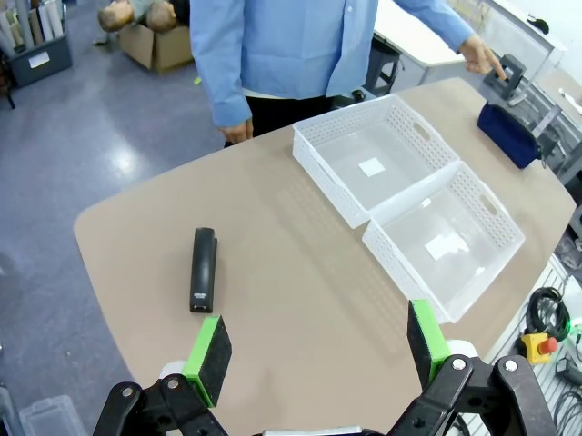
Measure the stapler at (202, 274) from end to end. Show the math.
Real size ≈ 12.1 cm
Edge pixels: (200, 313), (206, 227)
Apparent size = √((206 − 200)² + (313 − 227)²) = 86 px
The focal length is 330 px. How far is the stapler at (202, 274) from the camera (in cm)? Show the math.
Depth = focal length × real size ÷ apparent size = 330 × 12.1 ÷ 86 = 46.4 cm
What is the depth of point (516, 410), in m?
0.068
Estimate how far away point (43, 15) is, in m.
1.489
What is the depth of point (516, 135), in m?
0.755
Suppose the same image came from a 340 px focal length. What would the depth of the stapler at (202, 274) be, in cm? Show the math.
Depth = focal length × real size ÷ apparent size = 340 × 12.1 ÷ 86 = 47.8 cm
